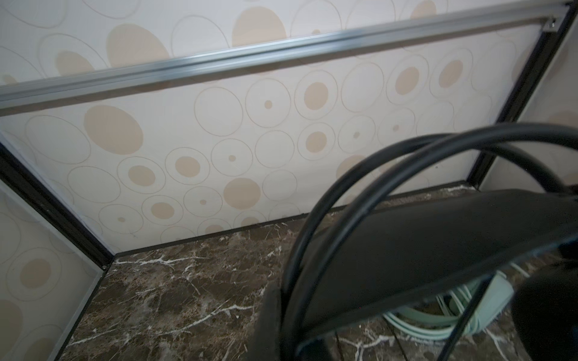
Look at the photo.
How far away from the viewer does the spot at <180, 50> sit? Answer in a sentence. The camera is separated from the spot at <180, 50> by 14.7 inches.
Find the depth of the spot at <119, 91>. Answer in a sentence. Seen from the camera, the spot at <119, 91> lies at a depth of 15.5 inches.
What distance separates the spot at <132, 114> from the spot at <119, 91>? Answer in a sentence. The straight-line distance between the spot at <132, 114> and the spot at <119, 91> is 1.7 inches.
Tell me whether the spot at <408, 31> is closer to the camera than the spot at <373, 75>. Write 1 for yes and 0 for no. 1
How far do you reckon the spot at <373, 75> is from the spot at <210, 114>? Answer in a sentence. The distance of the spot at <373, 75> from the spot at <210, 114> is about 14.9 inches.
